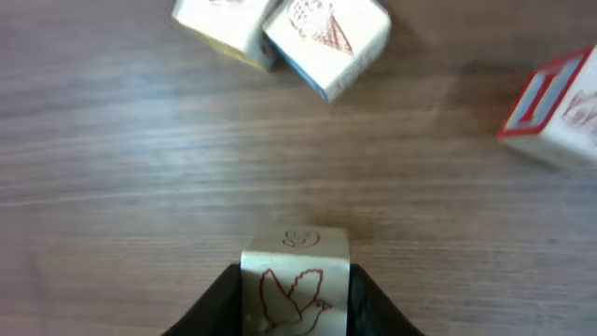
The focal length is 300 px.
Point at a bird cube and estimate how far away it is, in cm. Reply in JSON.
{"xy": [295, 259], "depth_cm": 8.3}
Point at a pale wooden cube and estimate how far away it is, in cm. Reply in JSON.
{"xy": [548, 129], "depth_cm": 8.6}
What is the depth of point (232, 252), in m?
0.14
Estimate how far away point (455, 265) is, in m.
0.12
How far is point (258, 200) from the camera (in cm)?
13.3
